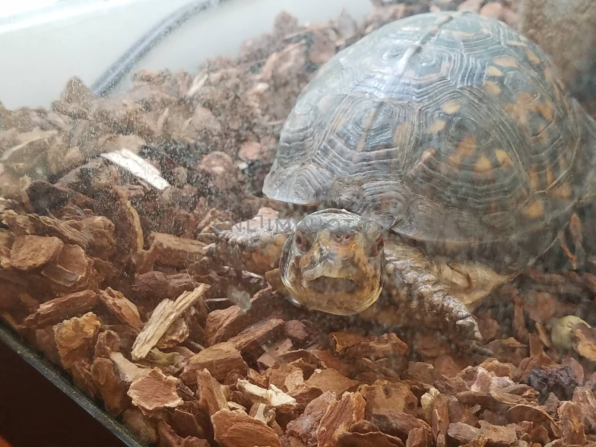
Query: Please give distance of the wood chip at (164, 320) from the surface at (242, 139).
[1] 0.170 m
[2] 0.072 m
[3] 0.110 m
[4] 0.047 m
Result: [3] 0.110 m
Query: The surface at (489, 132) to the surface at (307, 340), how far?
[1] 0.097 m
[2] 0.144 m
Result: [1] 0.097 m
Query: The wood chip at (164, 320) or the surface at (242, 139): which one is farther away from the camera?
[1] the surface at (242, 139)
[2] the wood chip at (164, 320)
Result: [1] the surface at (242, 139)
